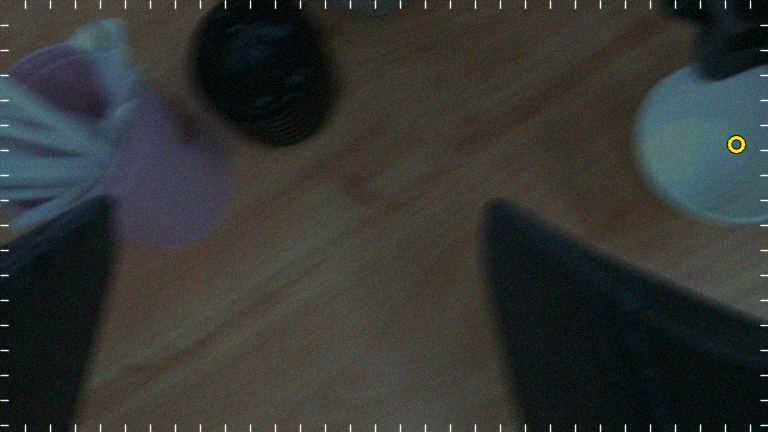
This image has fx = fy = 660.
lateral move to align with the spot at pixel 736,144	right by 27.2 centimeters
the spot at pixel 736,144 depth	40.8 centimeters
